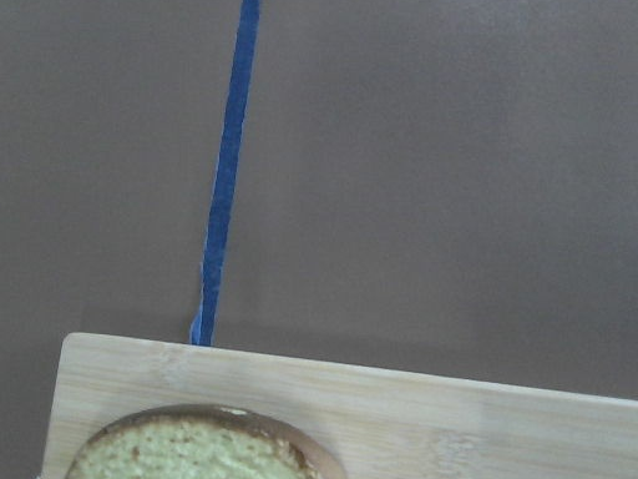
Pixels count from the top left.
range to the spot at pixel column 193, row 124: 265 mm.
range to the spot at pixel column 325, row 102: 254 mm.
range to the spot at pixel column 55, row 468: 235 mm.
